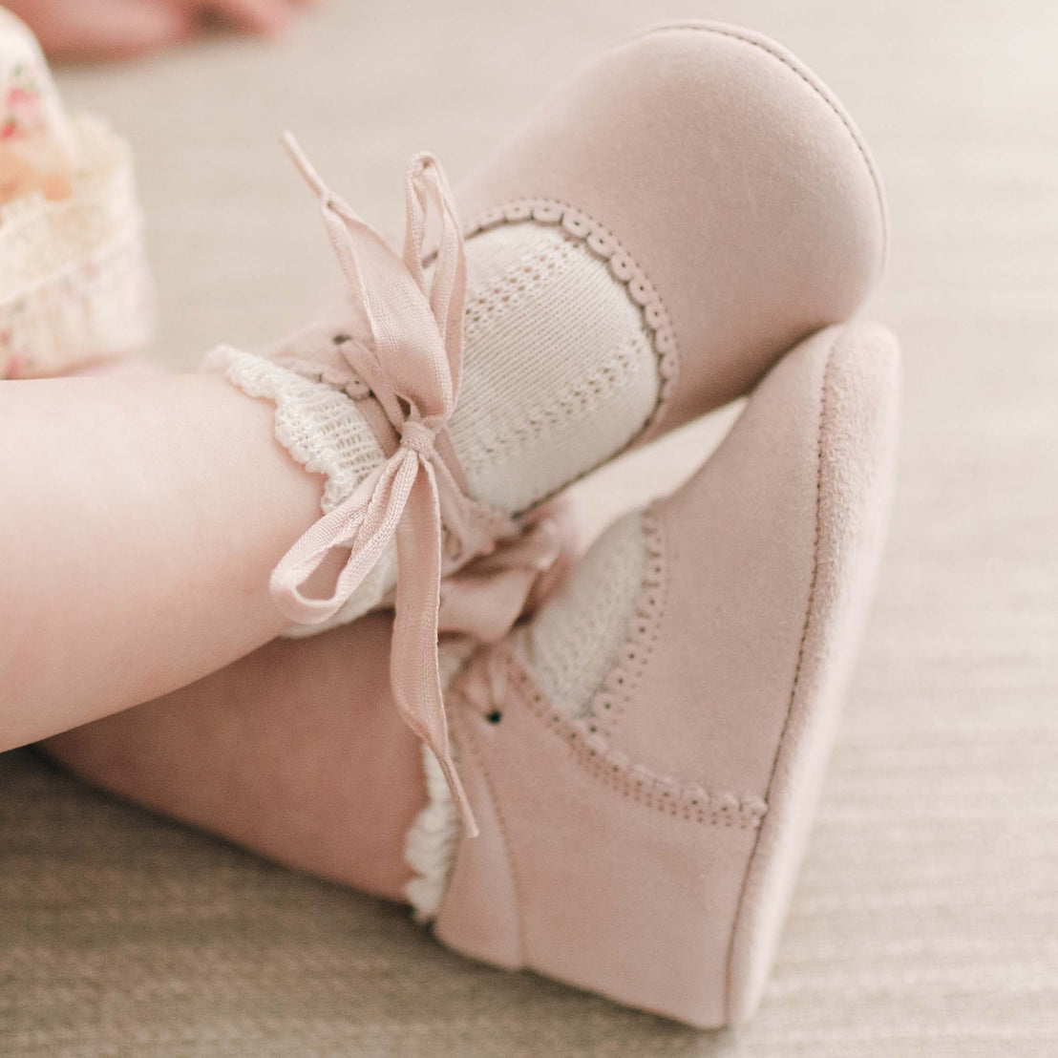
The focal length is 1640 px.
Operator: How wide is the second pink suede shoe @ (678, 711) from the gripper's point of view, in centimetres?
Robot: approx. 5.0 centimetres
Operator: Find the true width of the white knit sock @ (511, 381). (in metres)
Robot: approx. 0.056 metres
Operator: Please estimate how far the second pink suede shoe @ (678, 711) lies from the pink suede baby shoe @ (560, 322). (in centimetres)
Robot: approx. 6.0 centimetres
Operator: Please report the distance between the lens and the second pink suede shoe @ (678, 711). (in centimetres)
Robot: approx. 24.2 centimetres
